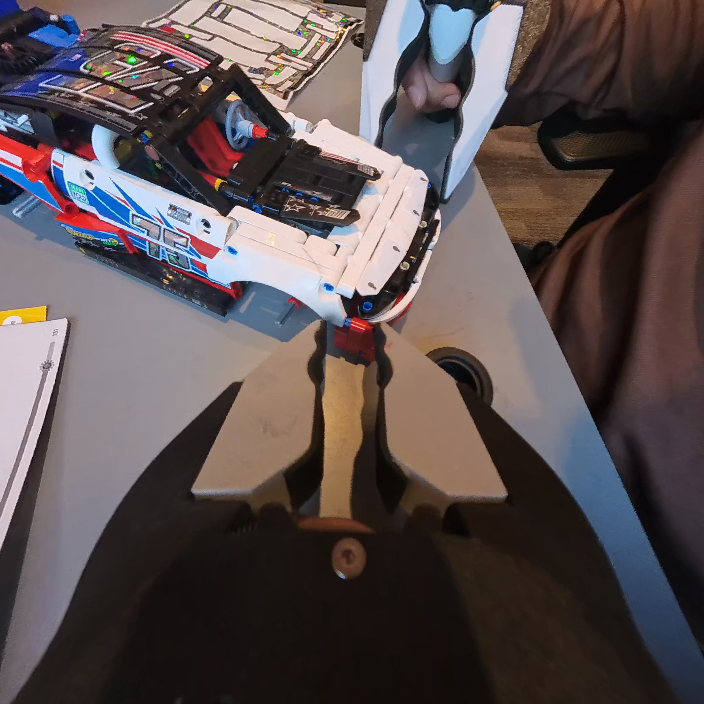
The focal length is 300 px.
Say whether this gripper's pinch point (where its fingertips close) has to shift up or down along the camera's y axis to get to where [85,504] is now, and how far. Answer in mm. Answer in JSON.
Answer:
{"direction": "down", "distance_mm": 82}

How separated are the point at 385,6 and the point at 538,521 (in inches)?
10.45

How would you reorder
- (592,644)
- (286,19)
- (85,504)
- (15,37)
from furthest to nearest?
(286,19)
(15,37)
(85,504)
(592,644)

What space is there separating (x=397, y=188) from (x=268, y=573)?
0.590ft

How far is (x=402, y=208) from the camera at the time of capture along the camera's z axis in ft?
0.533

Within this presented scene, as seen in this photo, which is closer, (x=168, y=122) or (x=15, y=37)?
(x=168, y=122)

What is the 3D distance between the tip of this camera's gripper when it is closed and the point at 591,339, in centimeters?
17.5

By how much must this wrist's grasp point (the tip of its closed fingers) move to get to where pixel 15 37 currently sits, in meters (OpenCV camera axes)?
(-0.199, -0.171, 0.022)

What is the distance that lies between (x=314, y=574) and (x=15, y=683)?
156 millimetres

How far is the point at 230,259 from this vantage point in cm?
14.0

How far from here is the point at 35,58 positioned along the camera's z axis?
15.9cm

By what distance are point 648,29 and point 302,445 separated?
0.423m

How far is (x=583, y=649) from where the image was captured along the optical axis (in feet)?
0.134

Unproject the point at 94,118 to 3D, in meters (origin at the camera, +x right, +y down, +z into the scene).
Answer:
(-0.109, -0.099, 0.125)

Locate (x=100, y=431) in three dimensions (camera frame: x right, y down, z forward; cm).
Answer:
(-12.2, 3.8, 14.3)

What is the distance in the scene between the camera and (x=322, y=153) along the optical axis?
0.162 m

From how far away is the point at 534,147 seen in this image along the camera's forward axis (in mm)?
1460

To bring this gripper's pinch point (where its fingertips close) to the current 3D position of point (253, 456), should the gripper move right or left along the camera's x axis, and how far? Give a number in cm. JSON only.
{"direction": "left", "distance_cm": 2.3}

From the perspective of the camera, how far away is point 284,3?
312 mm

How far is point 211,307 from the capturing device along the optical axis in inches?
6.54

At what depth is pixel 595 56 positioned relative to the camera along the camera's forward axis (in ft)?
0.847

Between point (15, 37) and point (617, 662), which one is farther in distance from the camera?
point (15, 37)

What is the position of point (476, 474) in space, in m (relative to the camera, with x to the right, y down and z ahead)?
(0.028, 0.028, 0.067)

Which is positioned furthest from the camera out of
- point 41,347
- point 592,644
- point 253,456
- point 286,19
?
point 286,19

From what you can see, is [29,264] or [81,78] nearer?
[81,78]

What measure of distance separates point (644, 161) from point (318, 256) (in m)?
0.407
